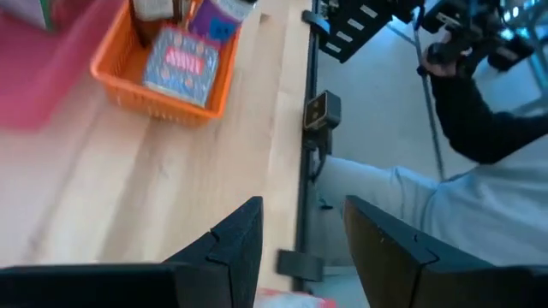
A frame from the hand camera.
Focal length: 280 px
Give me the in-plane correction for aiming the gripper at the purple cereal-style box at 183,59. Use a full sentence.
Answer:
Depth aside, aligning with the purple cereal-style box at 183,59 needs a move of 10.4 centimeters left and 5.2 centimeters up.
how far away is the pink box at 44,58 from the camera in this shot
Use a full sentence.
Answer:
The distance from the camera to the pink box at 44,58 is 26.0 centimeters.
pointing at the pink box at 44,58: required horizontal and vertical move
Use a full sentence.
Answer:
The horizontal and vertical correction to target the pink box at 44,58 is 23.1 centimeters left and 5.4 centimeters up.
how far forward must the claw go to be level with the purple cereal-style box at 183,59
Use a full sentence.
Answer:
The remaining forward travel before the fingers are even with the purple cereal-style box at 183,59 is 19.6 centimeters.
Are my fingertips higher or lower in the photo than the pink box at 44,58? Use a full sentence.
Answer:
In the photo, the fingertips appear lower than the pink box at 44,58.
